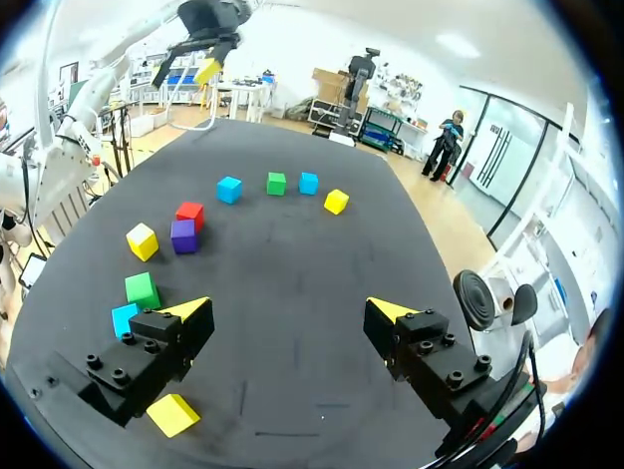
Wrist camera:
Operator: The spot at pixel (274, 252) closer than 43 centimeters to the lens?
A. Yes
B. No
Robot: A.
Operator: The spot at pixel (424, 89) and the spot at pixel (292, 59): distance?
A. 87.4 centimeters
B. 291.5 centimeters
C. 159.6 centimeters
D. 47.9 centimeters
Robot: B.
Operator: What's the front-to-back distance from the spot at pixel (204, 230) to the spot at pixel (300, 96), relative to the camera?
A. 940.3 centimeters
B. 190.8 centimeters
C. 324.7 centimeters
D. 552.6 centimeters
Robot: C.
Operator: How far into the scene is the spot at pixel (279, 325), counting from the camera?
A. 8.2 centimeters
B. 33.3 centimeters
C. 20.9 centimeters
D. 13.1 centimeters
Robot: C.
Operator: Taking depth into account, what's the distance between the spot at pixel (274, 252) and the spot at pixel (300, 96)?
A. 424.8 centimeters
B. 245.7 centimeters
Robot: A.
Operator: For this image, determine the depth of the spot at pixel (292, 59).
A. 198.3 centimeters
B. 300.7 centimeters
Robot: B.
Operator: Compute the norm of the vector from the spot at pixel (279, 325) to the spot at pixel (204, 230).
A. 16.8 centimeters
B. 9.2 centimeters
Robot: A.
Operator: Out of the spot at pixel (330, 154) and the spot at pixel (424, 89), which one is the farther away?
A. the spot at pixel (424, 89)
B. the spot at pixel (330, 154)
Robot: A.
